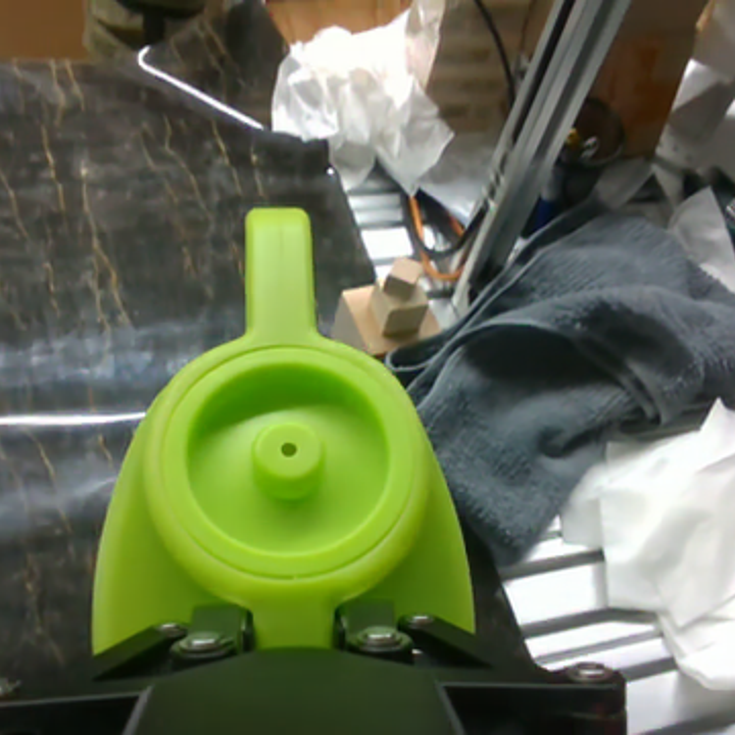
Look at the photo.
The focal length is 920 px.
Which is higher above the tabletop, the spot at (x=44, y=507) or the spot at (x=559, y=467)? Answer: spot at (x=559, y=467)
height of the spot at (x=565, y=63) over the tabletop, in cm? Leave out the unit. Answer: 24.0
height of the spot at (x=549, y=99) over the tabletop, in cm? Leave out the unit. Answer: 21.2
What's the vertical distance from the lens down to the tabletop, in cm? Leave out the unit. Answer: 57.0
